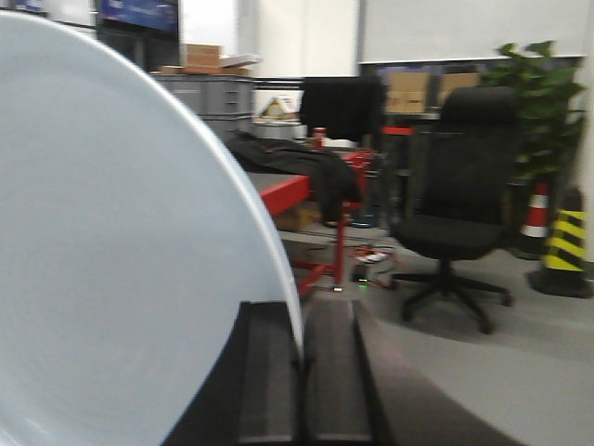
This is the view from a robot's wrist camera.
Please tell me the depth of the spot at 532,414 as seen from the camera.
Close to 161.1 centimeters.
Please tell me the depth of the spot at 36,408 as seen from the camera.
Close to 16.1 centimeters.
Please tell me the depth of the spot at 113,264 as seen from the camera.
Close to 14.9 centimeters.
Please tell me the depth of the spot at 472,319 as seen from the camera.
Close to 222.8 centimeters.
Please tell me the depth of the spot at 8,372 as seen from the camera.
Close to 17.6 centimeters.
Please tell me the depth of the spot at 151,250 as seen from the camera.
Close to 14.2 centimeters.
